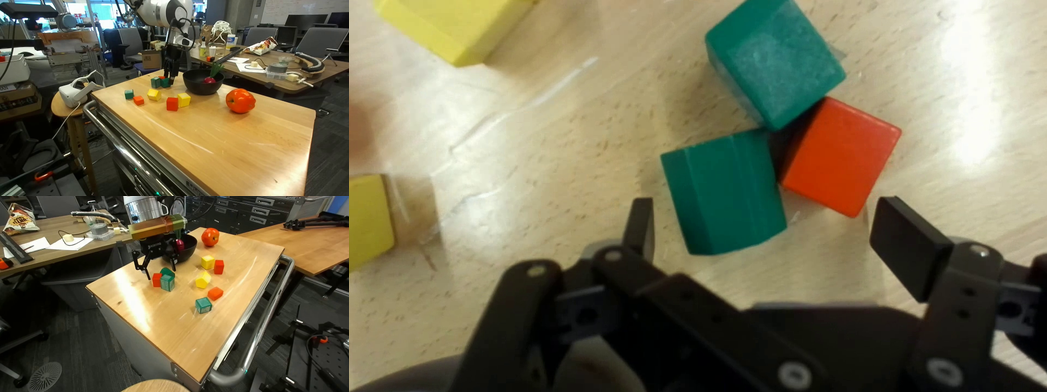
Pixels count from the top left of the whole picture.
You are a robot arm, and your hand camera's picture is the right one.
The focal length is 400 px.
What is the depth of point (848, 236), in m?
0.17
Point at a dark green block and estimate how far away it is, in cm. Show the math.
Location: (725, 193)
Opposite edges: (713, 140), (742, 248)
Apparent size = sqrt((742 - 713)**2 + (248 - 140)**2) = 112 px
Physical size ~ 4.2 cm
Distance = focal length * physical size / apparent size = 400 * 4.2 / 112 = 15.0 cm
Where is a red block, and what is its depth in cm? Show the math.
Location: (842, 155)
Opposite edges: (813, 201), (860, 111)
Apparent size = sqrt((860 - 813)**2 + (201 - 111)**2) = 102 px
Physical size ~ 3.6 cm
Distance = focal length * physical size / apparent size = 400 * 3.6 / 102 = 14.1 cm
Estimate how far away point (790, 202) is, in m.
0.18
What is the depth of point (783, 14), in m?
0.13
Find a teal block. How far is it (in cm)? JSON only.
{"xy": [777, 60], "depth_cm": 13.3}
